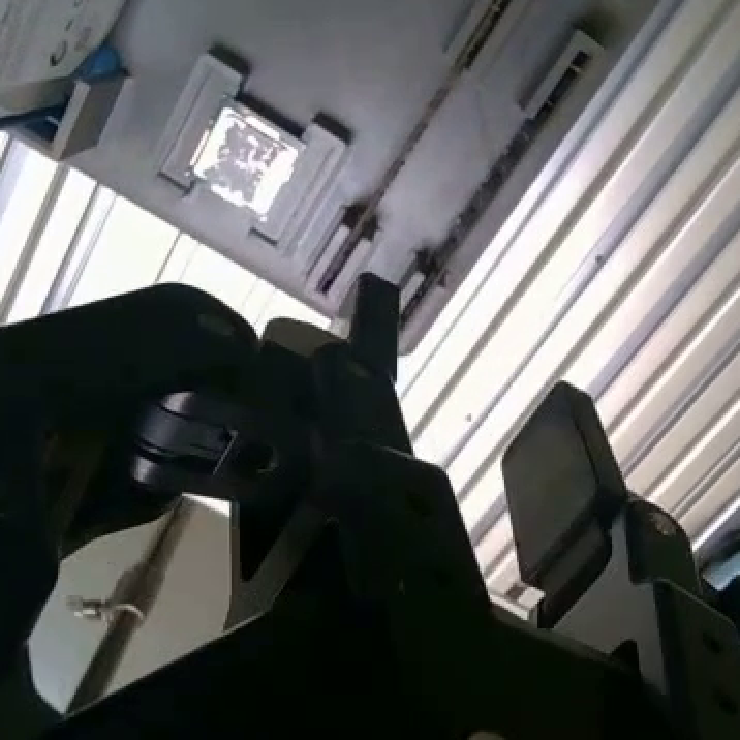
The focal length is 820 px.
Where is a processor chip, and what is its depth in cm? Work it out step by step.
Position in the image: (247, 158)
Endpoints: (205, 134), (285, 186)
Apparent size = sqrt((285 - 205)^2 + (186 - 134)^2) = 95 px
Real size: about 3.7 cm
Depth = focal length * real size / apparent size = 820 * 3.7 / 95 = 31.9 cm
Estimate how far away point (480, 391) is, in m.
0.396
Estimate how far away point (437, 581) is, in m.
0.081
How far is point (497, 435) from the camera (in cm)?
40.7
